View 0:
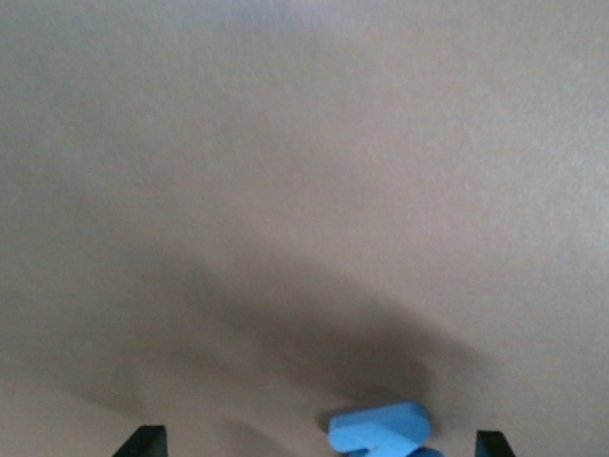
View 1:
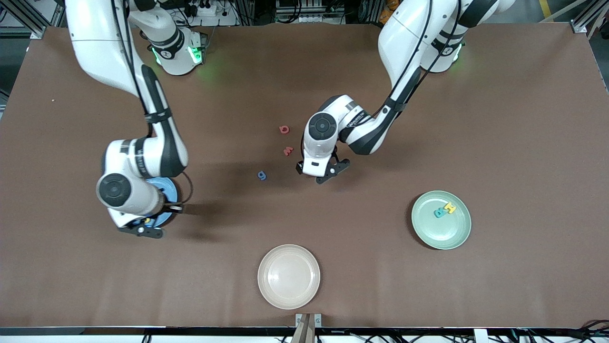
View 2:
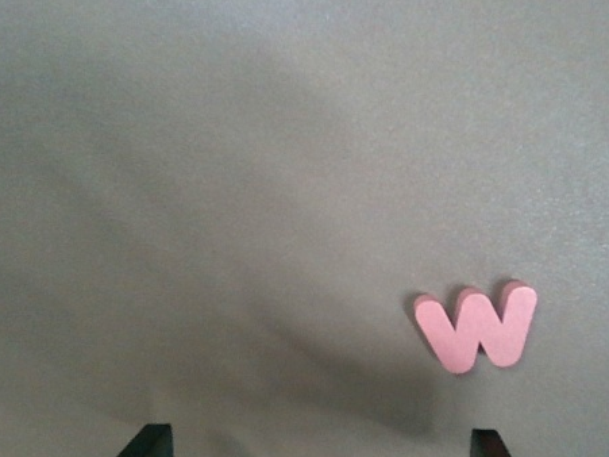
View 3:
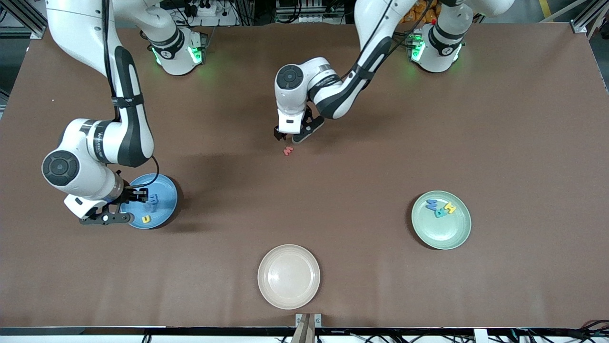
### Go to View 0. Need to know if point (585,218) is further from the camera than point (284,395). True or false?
false

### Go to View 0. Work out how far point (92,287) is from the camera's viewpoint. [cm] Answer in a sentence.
Relative to the camera, point (92,287) sits at a depth of 16.7cm.

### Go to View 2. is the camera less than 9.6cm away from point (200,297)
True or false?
false

